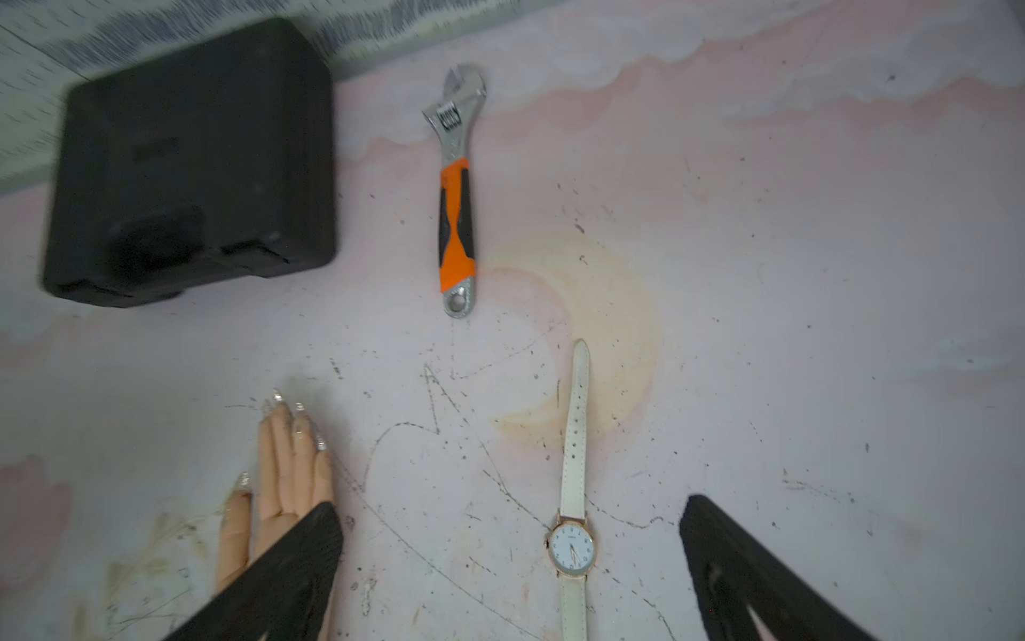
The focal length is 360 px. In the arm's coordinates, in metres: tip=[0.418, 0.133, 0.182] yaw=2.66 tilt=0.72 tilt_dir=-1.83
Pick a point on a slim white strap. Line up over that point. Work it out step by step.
Slim white strap: at (574, 448)
Going straight down, the gripper lands at: (553, 448)
Gap right in the image ≈ 0.014 m
Gap up in the image ≈ 0.001 m
Image right, in the arm's axes = (cos(yaw), sin(yaw)) = (cos(2.66), sin(2.66)) = (-0.886, 0.463)
Image up, in the arm's axes = (-sin(yaw), cos(yaw)) = (-0.463, -0.886)
Move = gap right · image right + gap up · image up = 0.014 · (-0.886, 0.463) + 0.001 · (-0.463, -0.886) = (-0.013, 0.006) m
Target = tip + move = (0.418, 0.133) + (-0.013, 0.006) = (0.405, 0.139) m
Distance to move = √((-0.013)² + 0.006²) = 0.014 m
Lined up before moving (within 0.02 m)? 0.014 < 0.02, so yes
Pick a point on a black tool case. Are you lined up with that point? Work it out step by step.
Black tool case: at (194, 192)
Going straight down, the gripper lands at: (553, 448)
Gap right in the image ≈ -0.263 m
Gap up in the image ≈ 0.172 m
Image right, in the arm's axes = (cos(yaw), sin(yaw)) = (cos(2.66), sin(2.66)) = (-0.886, 0.463)
Image up, in the arm's axes = (-sin(yaw), cos(yaw)) = (-0.463, -0.886)
Move = gap right · image right + gap up · image up = -0.263 · (-0.886, 0.463) + 0.172 · (-0.463, -0.886) = (0.153, -0.274) m
Target = tip + move = (0.418, 0.133) + (0.153, -0.274) = (0.571, -0.141) m
Distance to move = √(0.153² + (-0.274)²) = 0.314 m
Lined up (within 0.02 m)? 0.314 ≥ 0.02, so no
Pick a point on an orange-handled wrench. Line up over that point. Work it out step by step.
Orange-handled wrench: at (450, 114)
Going straight down, the gripper lands at: (553, 448)
Gap right in the image ≈ -0.079 m
Gap up in the image ≈ 0.249 m
Image right, in the arm's axes = (cos(yaw), sin(yaw)) = (cos(2.66), sin(2.66)) = (-0.886, 0.463)
Image up, in the arm's axes = (-sin(yaw), cos(yaw)) = (-0.463, -0.886)
Move = gap right · image right + gap up · image up = -0.079 · (-0.886, 0.463) + 0.249 · (-0.463, -0.886) = (-0.045, -0.257) m
Target = tip + move = (0.418, 0.133) + (-0.045, -0.257) = (0.373, -0.124) m
Distance to move = √((-0.045)² + (-0.257)²) = 0.261 m
Lined up before moving (within 0.02 m)? 0.261 ≥ 0.02, so no
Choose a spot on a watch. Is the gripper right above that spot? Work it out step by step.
Watch: at (571, 541)
Going straight down, the gripper lands at: (553, 448)
Gap right in the image ≈ 0.011 m
Gap up in the image ≈ -0.055 m
Image right, in the arm's axes = (cos(yaw), sin(yaw)) = (cos(2.66), sin(2.66)) = (-0.886, 0.463)
Image up, in the arm's axes = (-sin(yaw), cos(yaw)) = (-0.463, -0.886)
Move = gap right · image right + gap up · image up = 0.011 · (-0.886, 0.463) + (-0.055) · (-0.463, -0.886) = (0.016, 0.054) m
Target = tip + move = (0.418, 0.133) + (0.016, 0.054) = (0.434, 0.187) m
Distance to move = √(0.016² + 0.054²) = 0.056 m
Lined up (within 0.02 m)? 0.056 ≥ 0.02, so no
